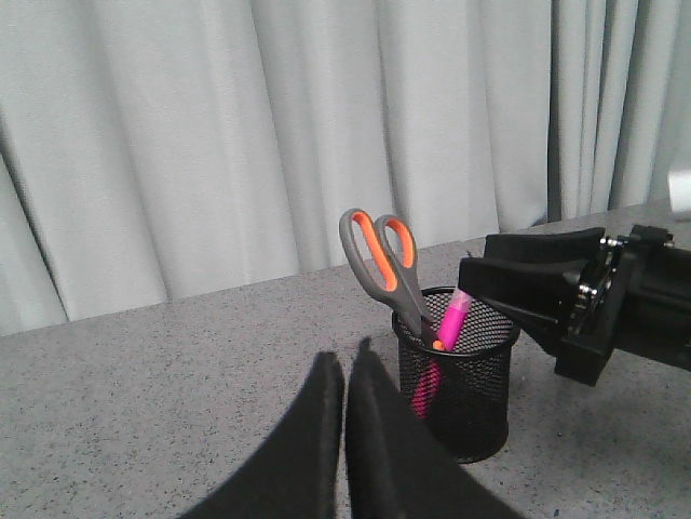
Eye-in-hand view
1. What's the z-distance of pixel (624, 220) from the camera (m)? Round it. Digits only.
0.76
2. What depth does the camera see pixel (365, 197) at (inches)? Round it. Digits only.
26
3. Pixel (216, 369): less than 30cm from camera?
No
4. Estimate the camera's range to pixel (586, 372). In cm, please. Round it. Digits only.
27
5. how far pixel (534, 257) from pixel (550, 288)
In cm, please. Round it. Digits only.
5
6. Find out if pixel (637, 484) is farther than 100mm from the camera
Yes
